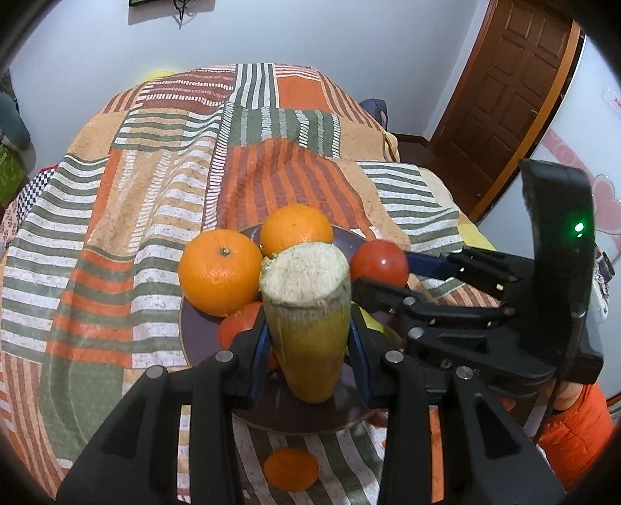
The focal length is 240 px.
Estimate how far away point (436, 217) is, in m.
0.297
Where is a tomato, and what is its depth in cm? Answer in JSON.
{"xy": [378, 260], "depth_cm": 16.3}
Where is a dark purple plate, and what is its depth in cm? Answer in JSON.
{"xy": [279, 413], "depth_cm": 13.3}
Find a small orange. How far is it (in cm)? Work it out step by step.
Pixel: (296, 223)
Opposite edges: (260, 236), (327, 219)
Size in the image = sqrt((327 - 260)**2 + (236 - 219)**2) = 69 px
True size ~ 5.9 cm
Depth = focal length * true size / size in the image = 240 * 5.9 / 69 = 20.5 cm
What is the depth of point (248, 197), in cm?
26.2
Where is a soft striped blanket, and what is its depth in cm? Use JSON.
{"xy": [184, 155], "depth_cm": 27.1}
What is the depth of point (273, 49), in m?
0.892
